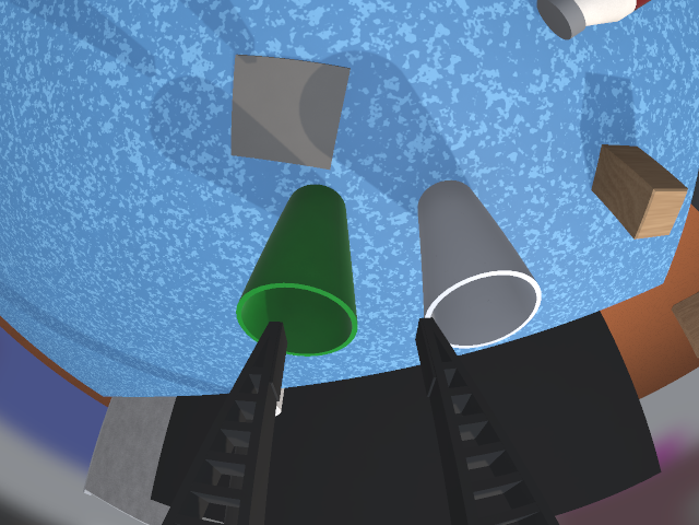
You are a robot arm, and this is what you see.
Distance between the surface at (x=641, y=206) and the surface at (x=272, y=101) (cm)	27 centimetres
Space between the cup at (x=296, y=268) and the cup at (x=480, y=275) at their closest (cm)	4 centimetres
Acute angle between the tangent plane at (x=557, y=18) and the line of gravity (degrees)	1 deg
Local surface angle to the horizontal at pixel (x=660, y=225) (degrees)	0 deg
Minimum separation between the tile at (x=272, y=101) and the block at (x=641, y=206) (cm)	20 centimetres
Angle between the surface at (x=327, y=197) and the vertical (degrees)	5 deg
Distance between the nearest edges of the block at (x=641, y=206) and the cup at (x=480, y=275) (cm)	11 centimetres
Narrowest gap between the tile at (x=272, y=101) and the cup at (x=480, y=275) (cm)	7 centimetres
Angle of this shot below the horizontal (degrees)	47 deg
